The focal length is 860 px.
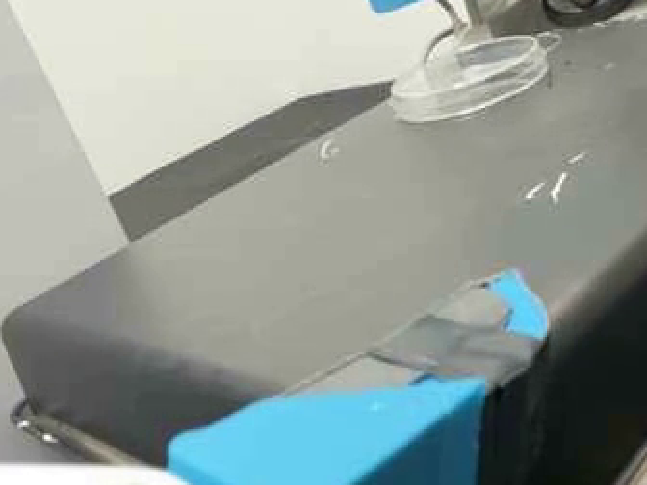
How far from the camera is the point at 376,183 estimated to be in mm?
343

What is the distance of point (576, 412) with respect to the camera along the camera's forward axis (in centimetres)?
19.6

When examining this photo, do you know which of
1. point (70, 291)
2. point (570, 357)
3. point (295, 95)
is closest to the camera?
point (570, 357)

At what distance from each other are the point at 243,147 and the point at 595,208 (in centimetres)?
75.0

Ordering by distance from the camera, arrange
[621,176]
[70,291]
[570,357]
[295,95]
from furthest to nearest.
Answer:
[295,95] > [70,291] > [621,176] > [570,357]

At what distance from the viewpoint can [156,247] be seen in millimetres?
360

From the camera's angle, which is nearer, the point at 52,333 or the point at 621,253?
the point at 621,253

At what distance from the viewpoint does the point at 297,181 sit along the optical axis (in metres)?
0.382

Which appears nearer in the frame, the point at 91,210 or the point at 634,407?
the point at 634,407

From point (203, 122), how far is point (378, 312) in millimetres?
847

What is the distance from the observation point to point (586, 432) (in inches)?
7.76

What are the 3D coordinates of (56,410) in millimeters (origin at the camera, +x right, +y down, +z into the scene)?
(-97, 61, 329)

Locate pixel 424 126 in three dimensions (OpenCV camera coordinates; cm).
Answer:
(4.7, -5.5, 39.9)

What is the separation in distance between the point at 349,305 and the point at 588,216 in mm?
75

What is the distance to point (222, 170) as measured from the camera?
3.011 feet

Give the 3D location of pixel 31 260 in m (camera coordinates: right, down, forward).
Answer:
(-0.122, 0.007, 0.377)

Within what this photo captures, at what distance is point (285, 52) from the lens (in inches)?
43.27

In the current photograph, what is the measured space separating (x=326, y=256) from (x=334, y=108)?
0.707m

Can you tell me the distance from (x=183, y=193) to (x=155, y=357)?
0.633 m

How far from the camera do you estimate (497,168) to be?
0.312 metres

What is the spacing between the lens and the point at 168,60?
1.023m

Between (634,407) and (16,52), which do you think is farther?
(16,52)

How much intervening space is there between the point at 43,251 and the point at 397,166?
0.511ft
